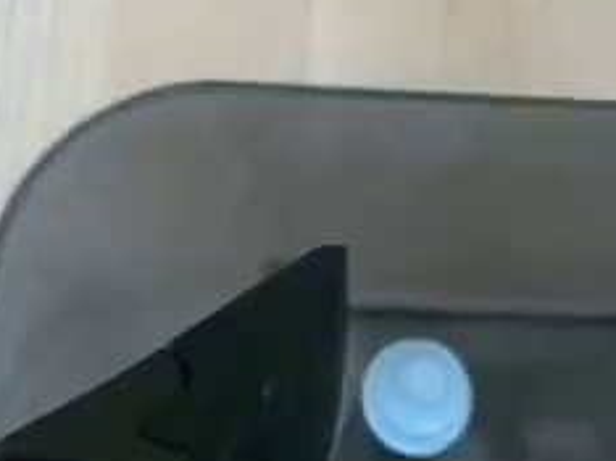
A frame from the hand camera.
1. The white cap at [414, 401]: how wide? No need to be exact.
2 cm
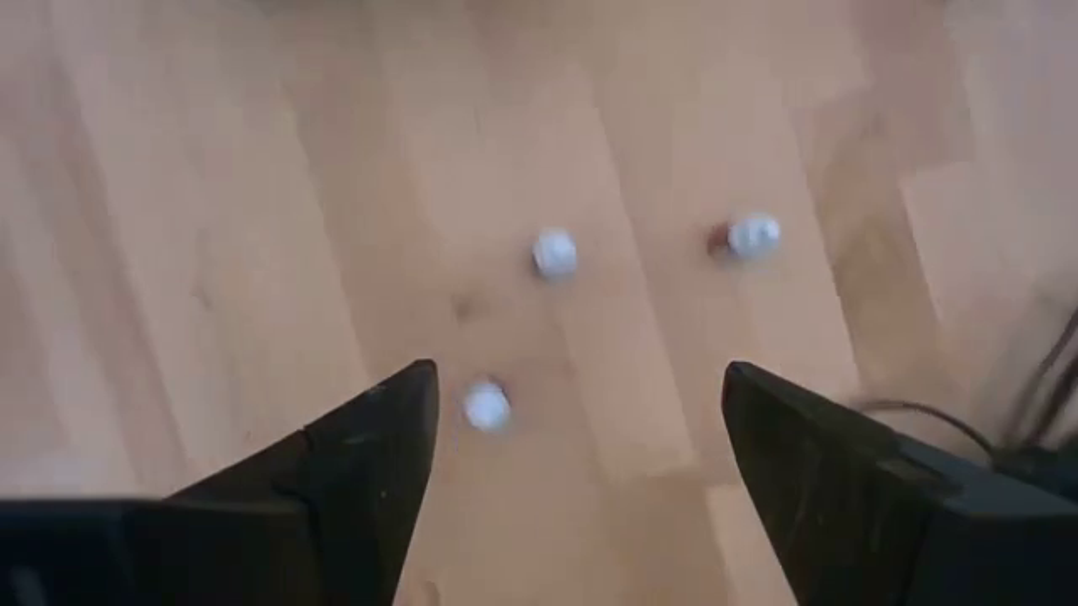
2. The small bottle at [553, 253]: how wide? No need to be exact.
2 cm
